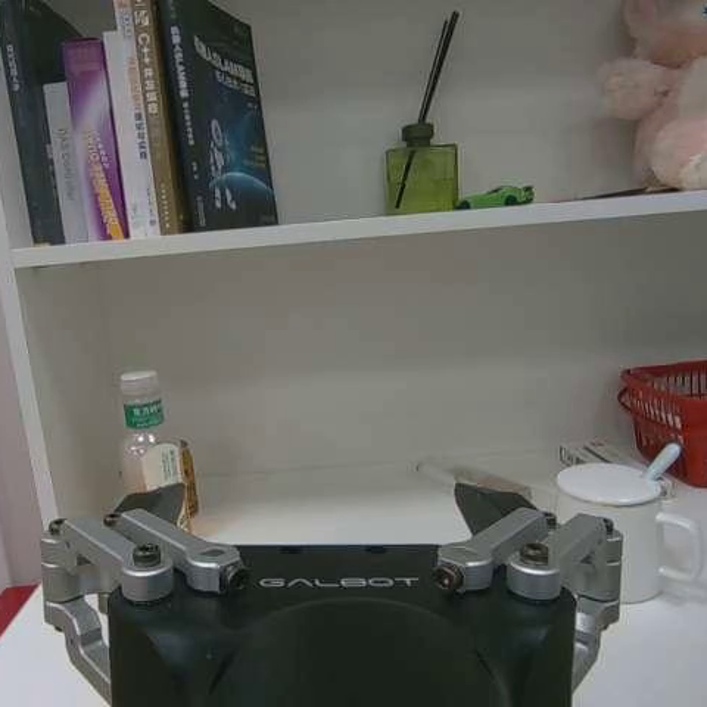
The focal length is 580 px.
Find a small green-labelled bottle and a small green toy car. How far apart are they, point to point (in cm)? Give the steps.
Small green-labelled bottle: pixel (427, 165), depth: about 73.3 cm
Small green toy car: pixel (505, 195), depth: about 61.2 cm
Difference across the image: about 9.0 cm
Depth difference = 73.3 - 61.2 = 12.1 cm
Total distance = sqrt(difference across the image^2 + depth difference^2) = sqrt(9.0^2 + 12.1^2) = 15.1 cm
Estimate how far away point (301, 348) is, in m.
0.82
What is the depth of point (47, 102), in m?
0.61
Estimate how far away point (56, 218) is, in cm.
63.0
